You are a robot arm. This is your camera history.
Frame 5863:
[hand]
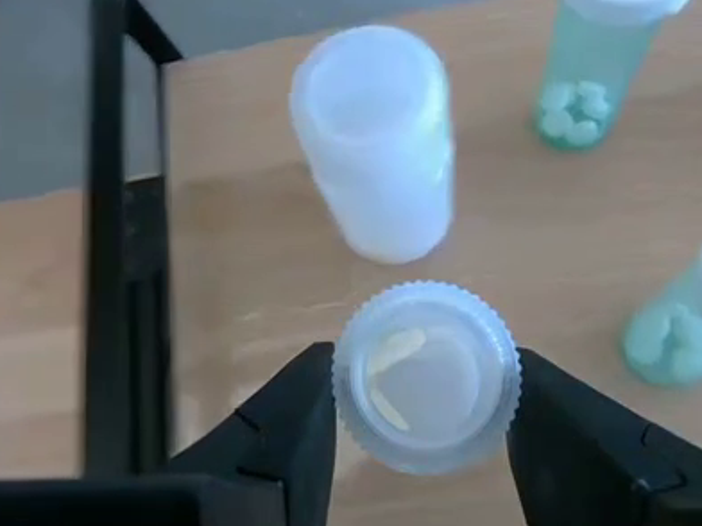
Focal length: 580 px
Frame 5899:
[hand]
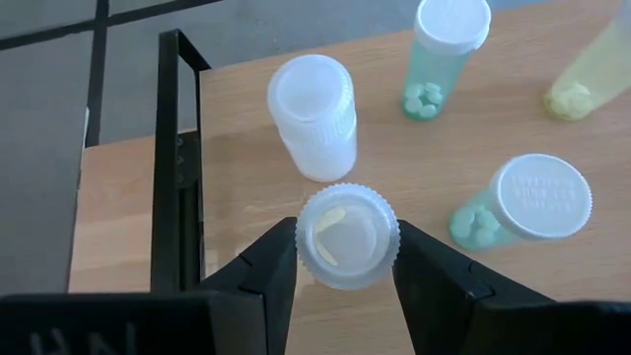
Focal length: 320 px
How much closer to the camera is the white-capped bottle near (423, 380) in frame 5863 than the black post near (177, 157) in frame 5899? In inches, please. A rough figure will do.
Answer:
2 inches
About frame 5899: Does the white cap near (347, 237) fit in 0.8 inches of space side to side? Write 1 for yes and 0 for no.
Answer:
0
